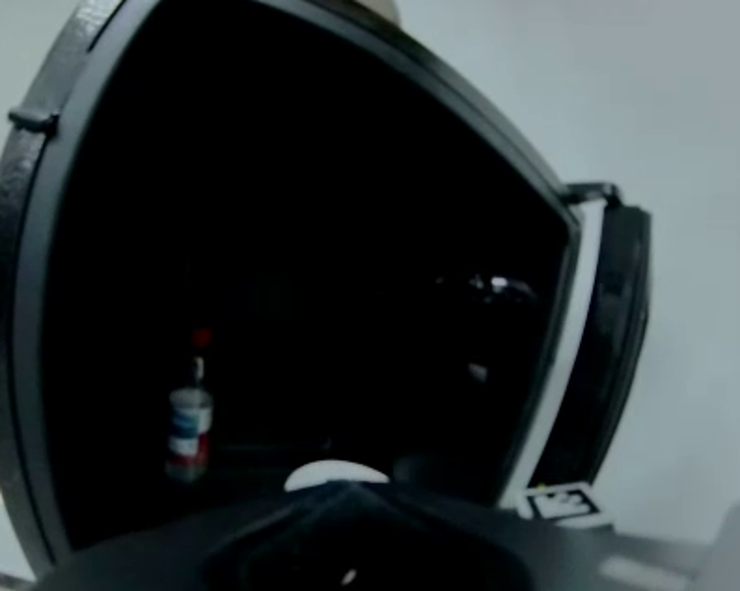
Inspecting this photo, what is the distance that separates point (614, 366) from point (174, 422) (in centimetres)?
46.9

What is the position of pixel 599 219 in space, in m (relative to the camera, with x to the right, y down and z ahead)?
(0.208, -0.076, 0.220)

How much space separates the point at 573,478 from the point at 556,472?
0.015 m

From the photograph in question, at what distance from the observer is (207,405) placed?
0.319 meters

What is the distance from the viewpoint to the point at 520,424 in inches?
8.74

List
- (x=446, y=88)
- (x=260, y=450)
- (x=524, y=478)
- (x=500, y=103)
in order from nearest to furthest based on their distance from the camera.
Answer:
(x=446, y=88), (x=500, y=103), (x=524, y=478), (x=260, y=450)

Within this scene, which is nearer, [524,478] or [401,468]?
[524,478]

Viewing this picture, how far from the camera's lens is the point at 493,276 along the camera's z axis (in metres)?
0.247

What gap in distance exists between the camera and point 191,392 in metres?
0.304

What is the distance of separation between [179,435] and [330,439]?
0.838 feet

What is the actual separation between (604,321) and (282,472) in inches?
18.98

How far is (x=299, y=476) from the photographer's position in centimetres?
28.3

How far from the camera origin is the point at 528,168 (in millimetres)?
185

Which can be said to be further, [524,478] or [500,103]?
[524,478]

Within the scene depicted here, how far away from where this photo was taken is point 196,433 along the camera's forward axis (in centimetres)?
29.3

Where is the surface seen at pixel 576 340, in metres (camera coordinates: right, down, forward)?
(0.181, 0.033, 0.214)

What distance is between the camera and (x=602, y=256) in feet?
0.692

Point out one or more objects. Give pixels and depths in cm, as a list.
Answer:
- bottle (191, 416): 29.0 cm
